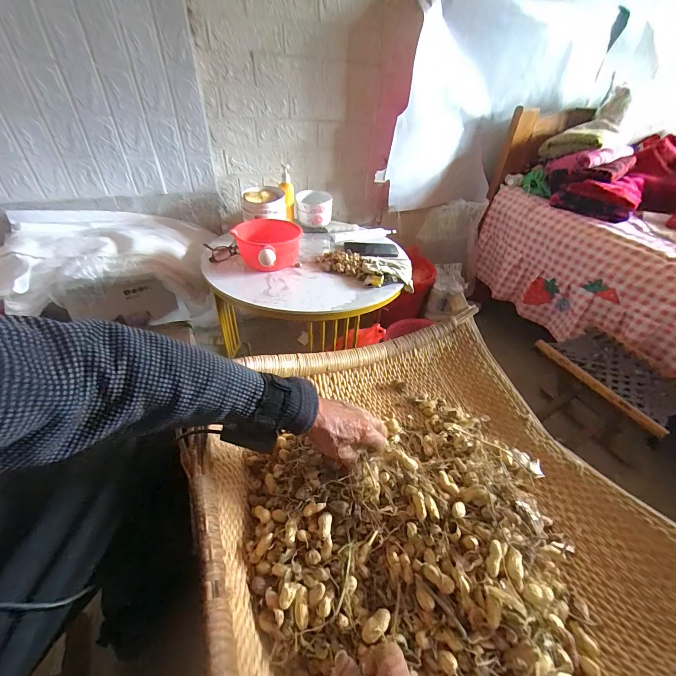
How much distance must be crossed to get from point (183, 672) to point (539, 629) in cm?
62.3

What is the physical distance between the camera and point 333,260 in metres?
0.88

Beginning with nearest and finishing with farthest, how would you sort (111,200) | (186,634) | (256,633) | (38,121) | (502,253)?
(256,633) < (186,634) < (38,121) < (111,200) < (502,253)

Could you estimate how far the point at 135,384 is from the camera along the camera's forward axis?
0.31m

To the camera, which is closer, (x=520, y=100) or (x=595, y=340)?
(x=595, y=340)

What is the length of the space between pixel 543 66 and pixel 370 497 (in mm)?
1641

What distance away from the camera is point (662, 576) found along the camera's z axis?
0.43 metres

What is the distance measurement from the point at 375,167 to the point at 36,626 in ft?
4.43

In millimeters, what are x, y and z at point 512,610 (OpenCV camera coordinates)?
(198, 309, 363)

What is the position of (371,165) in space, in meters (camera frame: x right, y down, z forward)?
(0.125, -0.642, 1.192)

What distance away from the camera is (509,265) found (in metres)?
1.32

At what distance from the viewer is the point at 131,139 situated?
912 millimetres

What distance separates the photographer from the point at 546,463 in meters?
0.56

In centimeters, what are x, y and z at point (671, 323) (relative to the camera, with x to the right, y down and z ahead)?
(93.5, -4.1, 89.8)

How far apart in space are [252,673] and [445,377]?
589 millimetres

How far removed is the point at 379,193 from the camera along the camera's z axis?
4.047ft

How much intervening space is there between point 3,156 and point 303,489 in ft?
3.72

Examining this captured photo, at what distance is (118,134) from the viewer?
2.937 ft

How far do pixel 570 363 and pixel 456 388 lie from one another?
384mm

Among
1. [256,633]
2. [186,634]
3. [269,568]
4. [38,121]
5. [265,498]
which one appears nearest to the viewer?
[256,633]

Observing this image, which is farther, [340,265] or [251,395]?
[340,265]

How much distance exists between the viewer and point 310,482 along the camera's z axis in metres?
0.47

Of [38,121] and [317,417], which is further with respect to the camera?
[38,121]
